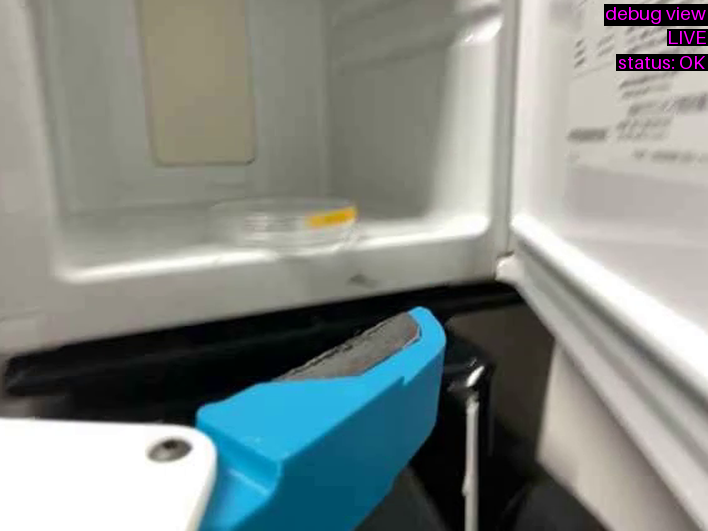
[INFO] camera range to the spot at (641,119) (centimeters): 24.6
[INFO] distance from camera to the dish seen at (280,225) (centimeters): 32.0
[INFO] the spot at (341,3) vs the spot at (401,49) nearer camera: spot at (401,49)
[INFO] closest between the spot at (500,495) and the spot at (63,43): spot at (500,495)
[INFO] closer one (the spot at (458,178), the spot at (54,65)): spot at (458,178)
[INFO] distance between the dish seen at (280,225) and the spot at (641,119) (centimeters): 18.7
